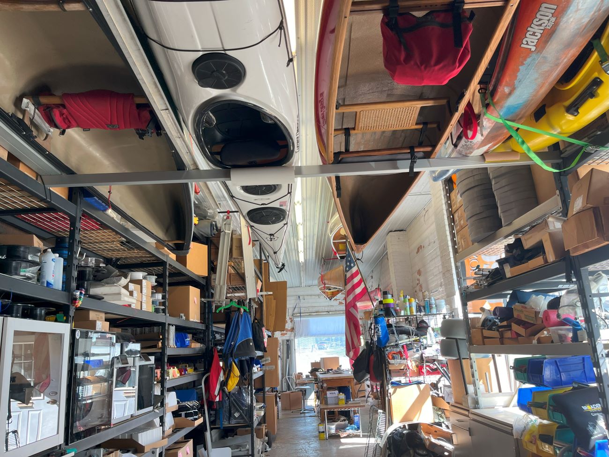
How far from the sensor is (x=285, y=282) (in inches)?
269

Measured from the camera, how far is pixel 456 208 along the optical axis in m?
3.77

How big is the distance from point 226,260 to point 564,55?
3670mm

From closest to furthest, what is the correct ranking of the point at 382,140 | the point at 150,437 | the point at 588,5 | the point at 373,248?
the point at 588,5
the point at 382,140
the point at 150,437
the point at 373,248

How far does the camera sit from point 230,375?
477 centimetres

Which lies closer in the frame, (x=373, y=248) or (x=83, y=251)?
(x=83, y=251)

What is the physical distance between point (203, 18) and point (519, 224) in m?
2.32

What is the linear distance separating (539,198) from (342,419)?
6303mm

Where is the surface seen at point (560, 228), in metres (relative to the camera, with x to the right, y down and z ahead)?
(1.50, 0.00, 2.31)

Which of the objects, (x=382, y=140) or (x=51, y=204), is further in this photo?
(x=382, y=140)

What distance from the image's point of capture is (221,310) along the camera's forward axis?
555 cm

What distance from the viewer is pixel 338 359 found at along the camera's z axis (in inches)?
481

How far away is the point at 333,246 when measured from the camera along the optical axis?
696cm

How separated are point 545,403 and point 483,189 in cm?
158

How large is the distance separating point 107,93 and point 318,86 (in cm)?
108

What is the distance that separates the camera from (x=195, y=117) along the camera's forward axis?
6.72 ft

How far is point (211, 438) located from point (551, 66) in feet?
16.9

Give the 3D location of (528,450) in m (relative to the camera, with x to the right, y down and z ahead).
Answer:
(1.42, 1.41, 2.50)

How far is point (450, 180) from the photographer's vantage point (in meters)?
4.01

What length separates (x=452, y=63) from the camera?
1.55 m

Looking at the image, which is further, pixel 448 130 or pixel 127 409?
pixel 127 409

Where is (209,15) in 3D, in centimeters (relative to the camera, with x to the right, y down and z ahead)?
(-38, -86, 159)

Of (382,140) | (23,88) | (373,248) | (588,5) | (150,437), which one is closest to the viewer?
(588,5)
